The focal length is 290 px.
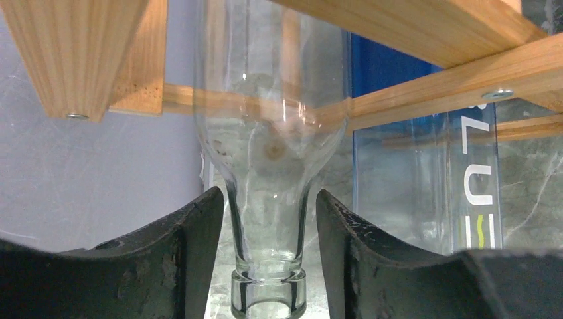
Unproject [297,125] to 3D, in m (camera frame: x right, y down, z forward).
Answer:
(0.006, -0.013, 0.102)

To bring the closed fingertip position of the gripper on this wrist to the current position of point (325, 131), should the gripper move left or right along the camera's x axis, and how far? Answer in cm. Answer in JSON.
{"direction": "right", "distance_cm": 2.3}

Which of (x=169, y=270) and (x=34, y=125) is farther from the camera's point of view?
(x=34, y=125)

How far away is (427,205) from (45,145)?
0.192 meters

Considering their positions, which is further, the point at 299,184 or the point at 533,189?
the point at 533,189

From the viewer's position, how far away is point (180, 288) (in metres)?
0.091

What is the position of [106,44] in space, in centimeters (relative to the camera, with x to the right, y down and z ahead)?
(-3.8, -2.5, 6.1)

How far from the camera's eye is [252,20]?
9.4 centimetres

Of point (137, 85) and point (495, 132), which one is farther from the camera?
point (495, 132)

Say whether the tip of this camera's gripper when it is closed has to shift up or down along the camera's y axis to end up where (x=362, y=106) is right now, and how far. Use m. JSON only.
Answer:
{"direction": "up", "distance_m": 0.040}

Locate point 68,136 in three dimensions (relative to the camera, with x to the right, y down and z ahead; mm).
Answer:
(-117, -14, 156)

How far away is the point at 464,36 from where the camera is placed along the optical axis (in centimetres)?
6.9

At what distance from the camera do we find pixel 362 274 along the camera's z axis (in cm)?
6.7

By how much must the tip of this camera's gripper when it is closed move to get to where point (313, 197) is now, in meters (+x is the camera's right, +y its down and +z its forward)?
(0.034, 0.014, 0.098)

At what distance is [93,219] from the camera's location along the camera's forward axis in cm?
17.0

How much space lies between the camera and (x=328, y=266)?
111 mm

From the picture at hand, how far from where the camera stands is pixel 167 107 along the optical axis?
0.427 ft

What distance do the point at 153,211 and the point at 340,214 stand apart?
168 millimetres

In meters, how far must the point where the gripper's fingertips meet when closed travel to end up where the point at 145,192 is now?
0.115

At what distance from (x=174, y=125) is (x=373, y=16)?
22.0 centimetres

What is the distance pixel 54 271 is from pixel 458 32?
0.093 m

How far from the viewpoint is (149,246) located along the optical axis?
7.6 centimetres

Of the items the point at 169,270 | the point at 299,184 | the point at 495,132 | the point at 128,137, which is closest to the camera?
the point at 169,270

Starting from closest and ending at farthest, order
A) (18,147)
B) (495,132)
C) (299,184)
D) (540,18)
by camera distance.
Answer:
(299,184) → (18,147) → (495,132) → (540,18)

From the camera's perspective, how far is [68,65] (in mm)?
70

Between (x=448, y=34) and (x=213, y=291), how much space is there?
0.263 m

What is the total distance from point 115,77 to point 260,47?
45 millimetres
